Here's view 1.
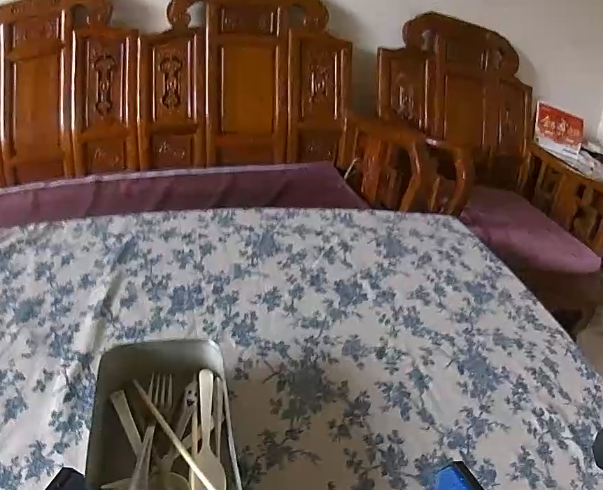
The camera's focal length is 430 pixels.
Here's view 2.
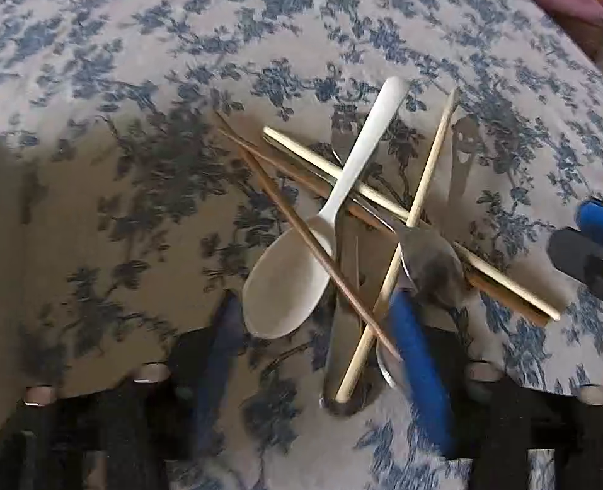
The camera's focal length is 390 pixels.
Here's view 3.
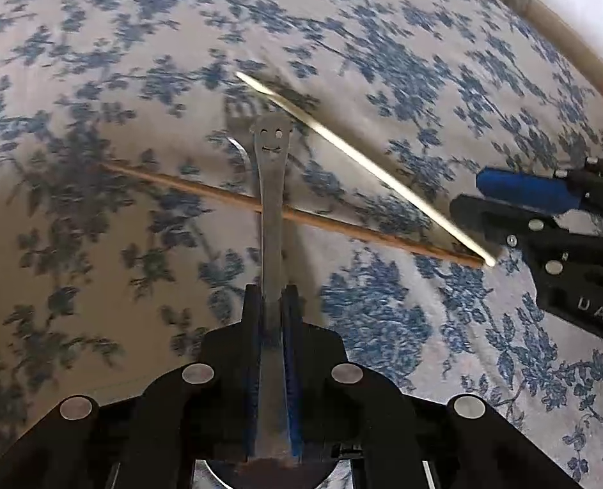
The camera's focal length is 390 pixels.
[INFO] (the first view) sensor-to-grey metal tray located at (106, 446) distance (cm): 32.2
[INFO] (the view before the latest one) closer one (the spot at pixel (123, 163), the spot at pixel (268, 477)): spot at pixel (268, 477)
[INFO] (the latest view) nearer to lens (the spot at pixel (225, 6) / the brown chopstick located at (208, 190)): brown chopstick located at (208, 190)
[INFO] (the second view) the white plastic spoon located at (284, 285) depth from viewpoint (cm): 17.1
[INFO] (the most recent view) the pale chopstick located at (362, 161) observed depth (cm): 21.9
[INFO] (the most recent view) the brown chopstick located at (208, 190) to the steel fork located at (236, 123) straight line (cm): 5.1
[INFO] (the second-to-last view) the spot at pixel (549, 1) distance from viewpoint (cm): 67.0
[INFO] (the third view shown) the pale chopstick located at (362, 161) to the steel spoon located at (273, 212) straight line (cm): 6.4
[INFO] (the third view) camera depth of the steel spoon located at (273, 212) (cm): 19.3
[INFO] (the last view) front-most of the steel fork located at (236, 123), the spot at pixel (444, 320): spot at pixel (444, 320)
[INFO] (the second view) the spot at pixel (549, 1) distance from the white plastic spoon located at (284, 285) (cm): 100.3
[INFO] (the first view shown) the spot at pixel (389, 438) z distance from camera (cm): 39.6
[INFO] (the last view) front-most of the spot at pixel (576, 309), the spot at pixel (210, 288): spot at pixel (576, 309)
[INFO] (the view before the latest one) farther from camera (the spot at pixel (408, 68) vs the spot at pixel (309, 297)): spot at pixel (408, 68)
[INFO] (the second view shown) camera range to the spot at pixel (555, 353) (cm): 17.5
